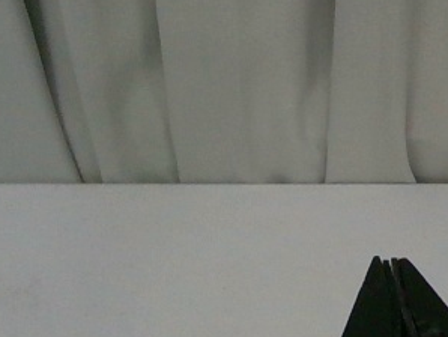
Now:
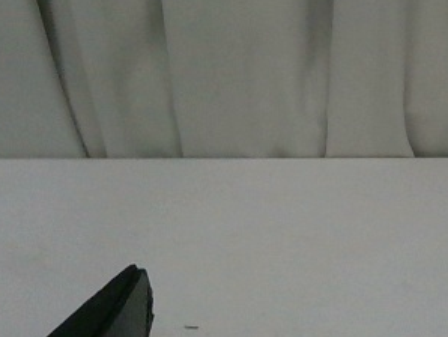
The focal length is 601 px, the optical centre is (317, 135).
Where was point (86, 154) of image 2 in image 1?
[81, 179]
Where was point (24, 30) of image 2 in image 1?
[18, 55]
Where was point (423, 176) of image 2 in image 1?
[425, 203]
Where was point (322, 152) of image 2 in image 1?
[322, 178]
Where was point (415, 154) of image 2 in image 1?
[417, 180]
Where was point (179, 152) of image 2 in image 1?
[176, 178]
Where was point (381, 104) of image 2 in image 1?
[382, 130]
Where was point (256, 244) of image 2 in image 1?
[253, 275]
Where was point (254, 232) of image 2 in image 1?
[252, 262]
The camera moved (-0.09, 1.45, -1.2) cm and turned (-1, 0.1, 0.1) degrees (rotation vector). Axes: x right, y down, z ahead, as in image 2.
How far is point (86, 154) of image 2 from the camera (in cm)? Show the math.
Same point in image 1: (81, 179)
Lens distortion: small
Without the rotation = (81, 179) rotated by (1, -0.1, -0.1) degrees = (80, 169)
Disparity in y = 169 - 154 = 15 px
Pixels from centre = 169 - 135 = 34 px
Depth = (focal length × move down - pixels from centre × move ahead) / disparity = (601 × 1.45 - 34 × (-1.2)) / 15 = (871.45 - (-40.8)) / 15 = 912.25 / 15 = 60.8 cm
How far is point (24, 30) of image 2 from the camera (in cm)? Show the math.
Same point in image 1: (18, 55)
Lens distortion: small
Without the rotation = (18, 55) rotated by (1, -0.1, -0.1) degrees = (16, 45)
Disparity in y = 45 - 30 = 15 px
Pixels from centre = 45 - 135 = -90 px
Depth = (focal length × move down - pixels from centre × move ahead) / disparity = (601 × 1.45 - (-90) × (-1.2)) / 15 = (871.45 - 108) / 15 = 763.45 / 15 = 50.9 cm
